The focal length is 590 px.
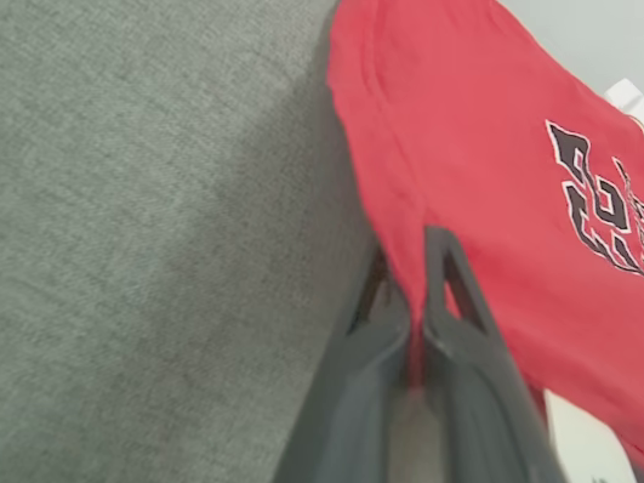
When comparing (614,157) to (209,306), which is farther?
(614,157)

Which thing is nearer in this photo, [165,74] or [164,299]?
[164,299]

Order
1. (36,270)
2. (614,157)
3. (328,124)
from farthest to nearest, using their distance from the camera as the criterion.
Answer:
(614,157) → (328,124) → (36,270)

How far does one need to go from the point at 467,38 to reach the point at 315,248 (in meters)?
0.167

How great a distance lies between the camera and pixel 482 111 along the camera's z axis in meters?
0.254

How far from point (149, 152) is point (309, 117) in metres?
0.059

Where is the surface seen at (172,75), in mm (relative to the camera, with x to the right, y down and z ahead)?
(-41, -46, 166)

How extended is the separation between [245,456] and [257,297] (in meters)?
0.039

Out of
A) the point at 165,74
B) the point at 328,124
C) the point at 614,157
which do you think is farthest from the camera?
the point at 614,157

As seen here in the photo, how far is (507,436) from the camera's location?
0.067 meters

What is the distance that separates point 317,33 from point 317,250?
3.51 inches

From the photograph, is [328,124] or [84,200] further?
[328,124]

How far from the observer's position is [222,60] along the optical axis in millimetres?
179

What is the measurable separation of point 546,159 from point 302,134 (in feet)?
0.484

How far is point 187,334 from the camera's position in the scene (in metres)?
0.143

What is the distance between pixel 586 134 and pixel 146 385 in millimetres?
297

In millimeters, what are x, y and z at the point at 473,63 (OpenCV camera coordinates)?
(73, -86, 274)

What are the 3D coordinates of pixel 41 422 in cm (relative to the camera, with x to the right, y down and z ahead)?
(-5.4, 3.5, 12.0)

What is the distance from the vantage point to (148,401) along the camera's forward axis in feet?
0.436

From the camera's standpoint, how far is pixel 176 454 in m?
0.132

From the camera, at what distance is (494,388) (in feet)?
0.238

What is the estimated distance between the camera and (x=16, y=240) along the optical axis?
128 millimetres

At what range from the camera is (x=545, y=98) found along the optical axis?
1.030 ft
